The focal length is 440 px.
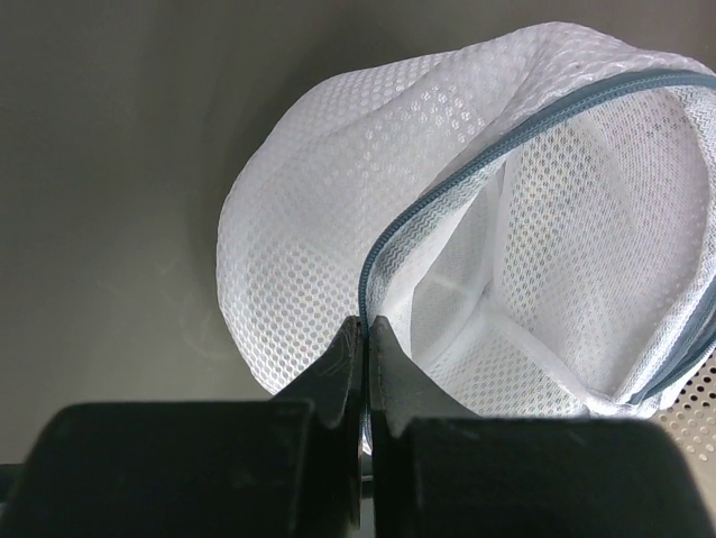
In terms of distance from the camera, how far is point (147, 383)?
0.197 m

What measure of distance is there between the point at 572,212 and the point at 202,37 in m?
0.151

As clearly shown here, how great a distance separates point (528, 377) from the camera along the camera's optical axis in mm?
182

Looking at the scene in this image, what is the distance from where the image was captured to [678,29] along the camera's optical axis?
28.0 cm

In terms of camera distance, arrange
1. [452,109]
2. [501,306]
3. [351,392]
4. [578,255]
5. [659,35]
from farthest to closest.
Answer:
1. [659,35]
2. [501,306]
3. [578,255]
4. [452,109]
5. [351,392]

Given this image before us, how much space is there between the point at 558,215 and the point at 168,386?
186mm

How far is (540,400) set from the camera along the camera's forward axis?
0.586 feet

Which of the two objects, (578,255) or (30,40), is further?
(578,255)

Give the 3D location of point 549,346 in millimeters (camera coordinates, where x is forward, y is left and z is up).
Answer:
(183, -81, -33)

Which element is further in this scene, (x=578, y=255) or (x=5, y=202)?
(x=578, y=255)

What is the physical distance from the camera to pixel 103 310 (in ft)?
0.570

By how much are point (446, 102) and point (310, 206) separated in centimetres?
5.1

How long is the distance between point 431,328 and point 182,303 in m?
0.111

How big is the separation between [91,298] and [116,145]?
6.0 centimetres

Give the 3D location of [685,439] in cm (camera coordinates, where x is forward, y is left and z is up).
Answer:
(39.1, -29.9, -15.6)

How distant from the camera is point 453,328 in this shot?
20.1cm

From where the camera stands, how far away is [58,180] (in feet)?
0.489

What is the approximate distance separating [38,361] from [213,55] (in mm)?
134

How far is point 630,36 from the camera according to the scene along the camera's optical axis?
0.260 metres

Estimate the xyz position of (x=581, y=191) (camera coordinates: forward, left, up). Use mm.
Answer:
(164, -85, 29)

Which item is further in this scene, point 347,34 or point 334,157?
point 347,34

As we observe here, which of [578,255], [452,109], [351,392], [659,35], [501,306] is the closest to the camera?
[351,392]

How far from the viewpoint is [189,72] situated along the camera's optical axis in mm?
155
